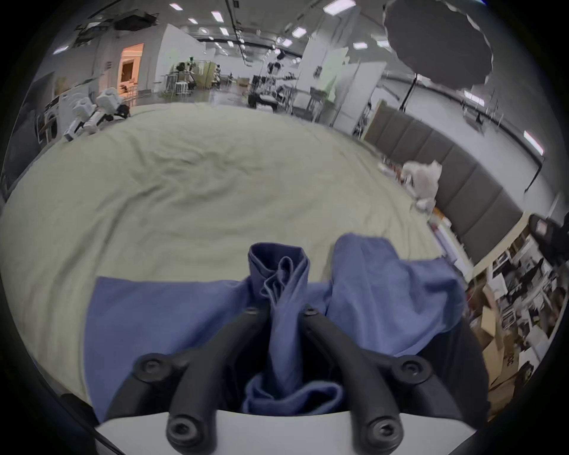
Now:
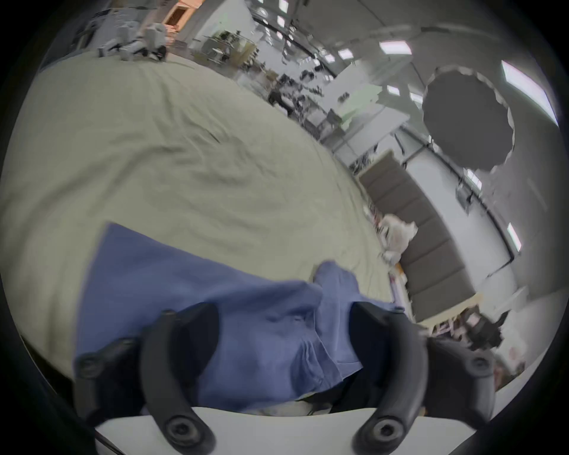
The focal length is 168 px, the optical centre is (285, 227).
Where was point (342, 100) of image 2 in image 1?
[317, 74]
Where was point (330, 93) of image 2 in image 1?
[303, 73]
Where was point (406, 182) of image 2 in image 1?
[410, 124]
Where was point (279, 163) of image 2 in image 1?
[265, 156]
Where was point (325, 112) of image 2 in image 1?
[307, 92]
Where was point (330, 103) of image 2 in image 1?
[307, 82]
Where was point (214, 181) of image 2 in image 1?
[194, 202]
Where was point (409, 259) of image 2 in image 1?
[444, 200]
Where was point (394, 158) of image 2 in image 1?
[388, 106]
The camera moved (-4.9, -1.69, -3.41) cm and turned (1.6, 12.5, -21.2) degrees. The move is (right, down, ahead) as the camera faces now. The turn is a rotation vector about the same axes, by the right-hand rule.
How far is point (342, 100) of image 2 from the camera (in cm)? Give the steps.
In image 1: (317, 74)
Lens distortion: too large to triangulate
Estimated depth ~ 445.2 cm
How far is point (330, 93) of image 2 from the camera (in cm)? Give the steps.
In image 1: (303, 73)
Lens distortion: too large to triangulate
Estimated depth ~ 436.6 cm
